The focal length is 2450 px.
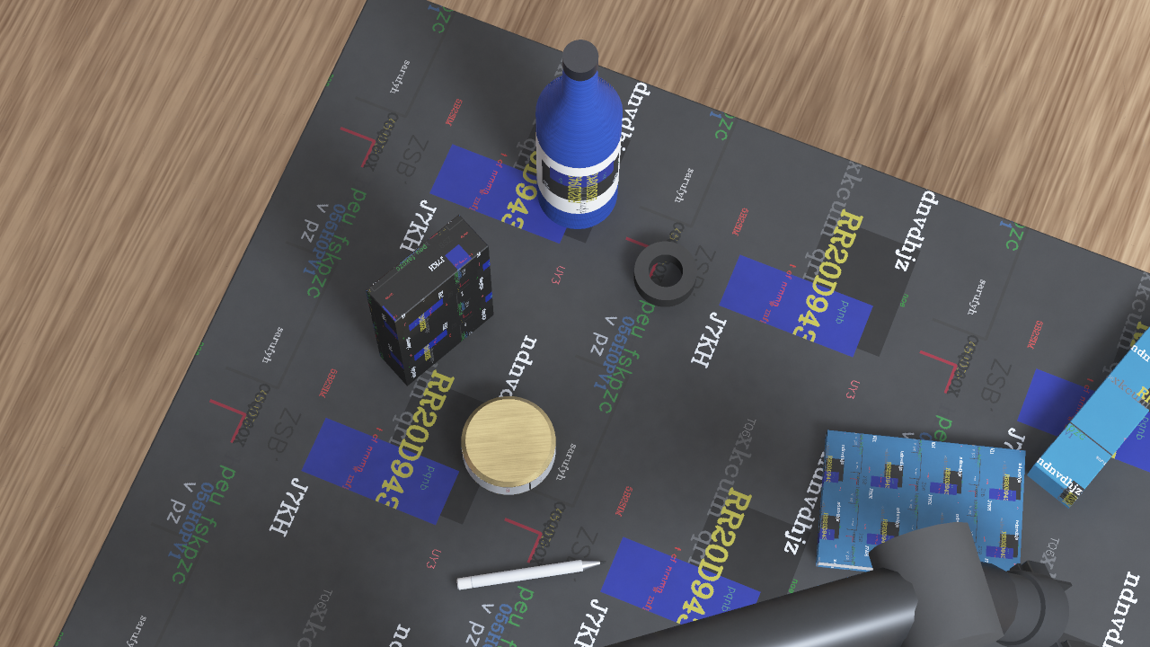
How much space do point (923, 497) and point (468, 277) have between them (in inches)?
17.94

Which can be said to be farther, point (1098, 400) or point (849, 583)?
point (1098, 400)

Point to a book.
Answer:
(916,495)

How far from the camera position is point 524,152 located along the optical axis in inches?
91.37

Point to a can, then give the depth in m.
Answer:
[508, 445], 2.192 m

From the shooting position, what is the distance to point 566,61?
202.1 cm

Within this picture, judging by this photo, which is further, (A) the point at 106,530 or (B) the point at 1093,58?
(B) the point at 1093,58

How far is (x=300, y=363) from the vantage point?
7.387ft

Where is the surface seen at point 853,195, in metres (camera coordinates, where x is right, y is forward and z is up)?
(0.263, 2.309, 0.121)

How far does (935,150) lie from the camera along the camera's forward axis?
3148 millimetres

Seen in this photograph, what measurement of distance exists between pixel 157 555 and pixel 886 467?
659 mm

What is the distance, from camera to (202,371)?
224.8 cm

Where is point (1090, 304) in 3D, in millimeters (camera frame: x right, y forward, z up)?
(479, 2276, 18)

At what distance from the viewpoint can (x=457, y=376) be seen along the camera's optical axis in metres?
2.249

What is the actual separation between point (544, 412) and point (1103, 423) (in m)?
0.503

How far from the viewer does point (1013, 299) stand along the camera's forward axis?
7.470ft

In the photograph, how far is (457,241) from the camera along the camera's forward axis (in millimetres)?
2096

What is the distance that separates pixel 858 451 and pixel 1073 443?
0.628ft

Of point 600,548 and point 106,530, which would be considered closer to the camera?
point 600,548
